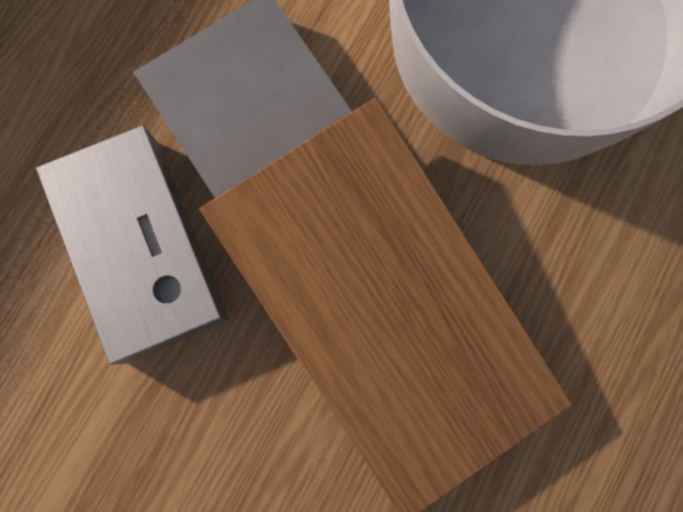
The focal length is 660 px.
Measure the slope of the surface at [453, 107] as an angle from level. 85°.
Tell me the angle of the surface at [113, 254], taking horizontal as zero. 0°.
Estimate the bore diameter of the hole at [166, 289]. 0.5 in.
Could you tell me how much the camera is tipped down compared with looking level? 82°.
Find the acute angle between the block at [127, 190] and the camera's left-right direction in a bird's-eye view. 67°.
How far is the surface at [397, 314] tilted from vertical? 81°.
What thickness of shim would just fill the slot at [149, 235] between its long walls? 0.2 in.
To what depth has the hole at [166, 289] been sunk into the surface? 0.4 in.
